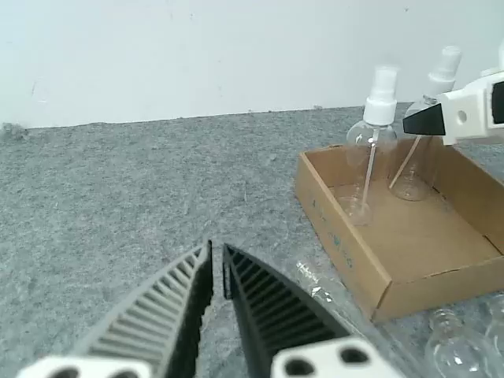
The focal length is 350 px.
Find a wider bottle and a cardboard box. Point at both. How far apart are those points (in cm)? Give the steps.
Wider bottle: at (372, 137), depth ≈ 28.3 cm
Cardboard box: at (428, 253), depth ≈ 31.3 cm
Gap in the image plane ≈ 11.4 cm
Depth gap = 31.3 - 28.3 = 3.0 cm
Straight-line distance = sqrt(gap in the image plane^2 + depth gap^2) = sqrt(11.4^2 + 3.0^2) = 11.8 cm
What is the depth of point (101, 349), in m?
0.08
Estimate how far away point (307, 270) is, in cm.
29.7
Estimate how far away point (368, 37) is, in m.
0.46
